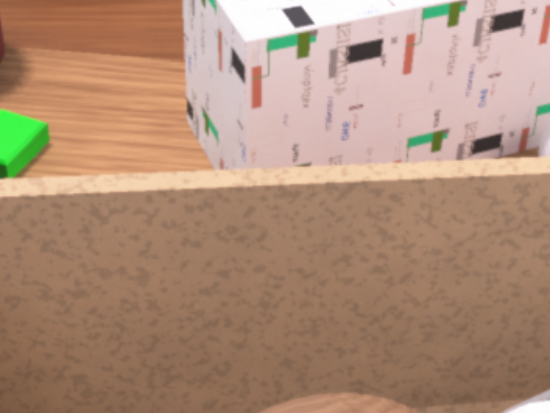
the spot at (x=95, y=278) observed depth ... 40.1 centimeters
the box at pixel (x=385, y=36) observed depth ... 50.4 centimeters
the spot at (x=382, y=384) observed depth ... 45.2 centimeters
